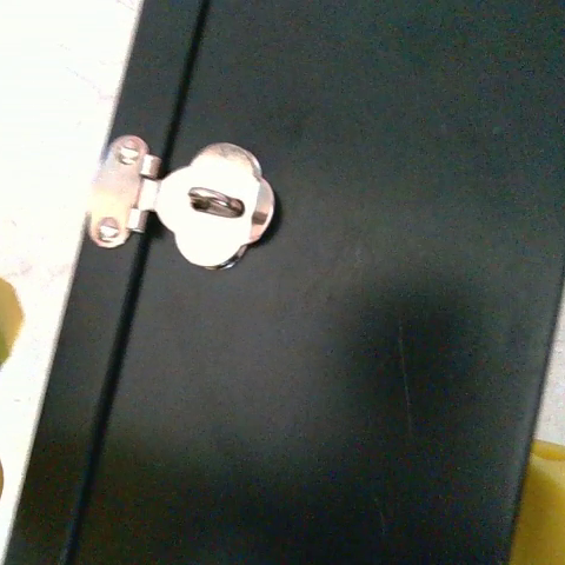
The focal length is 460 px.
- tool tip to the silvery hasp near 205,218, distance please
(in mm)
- 48 mm
